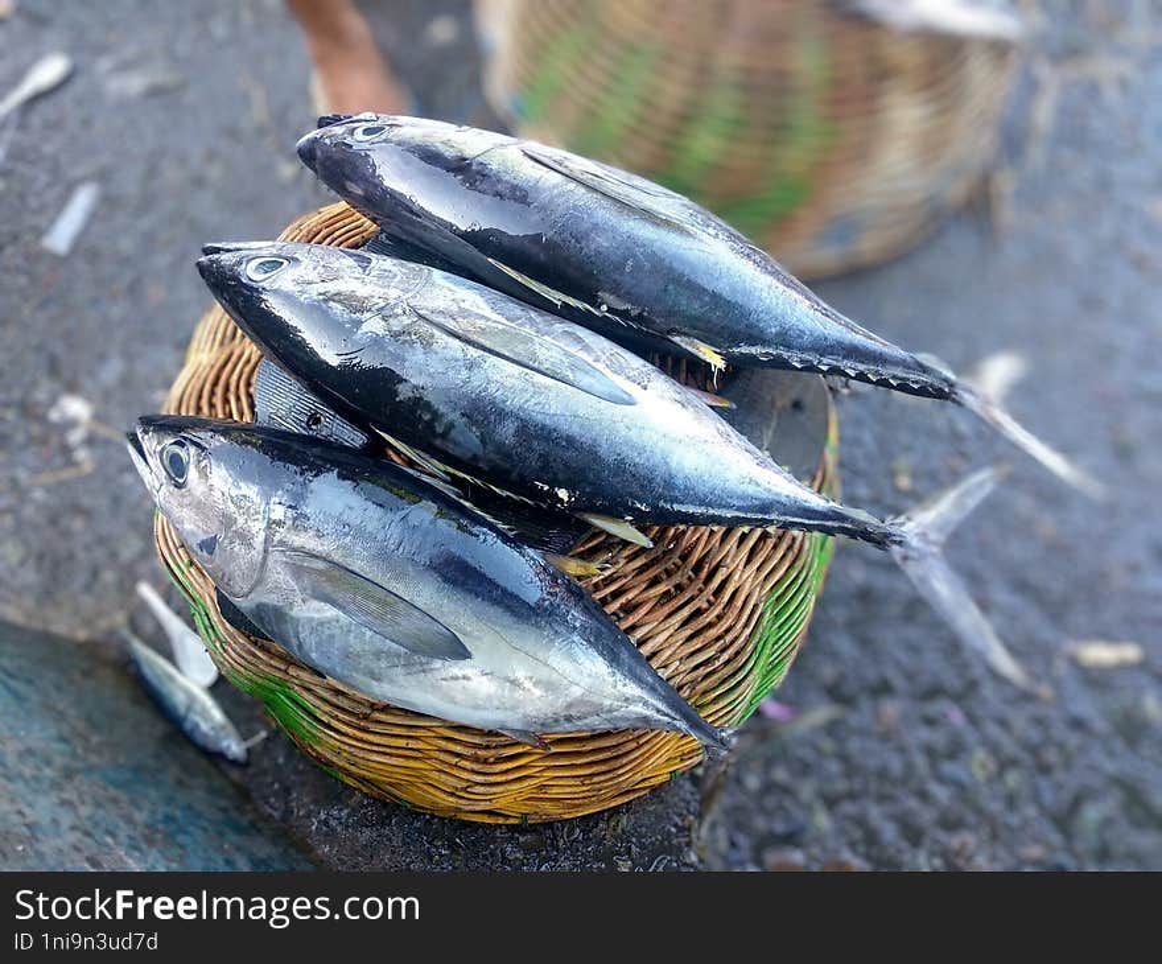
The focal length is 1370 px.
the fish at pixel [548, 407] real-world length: 51cm
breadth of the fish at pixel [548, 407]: 10cm
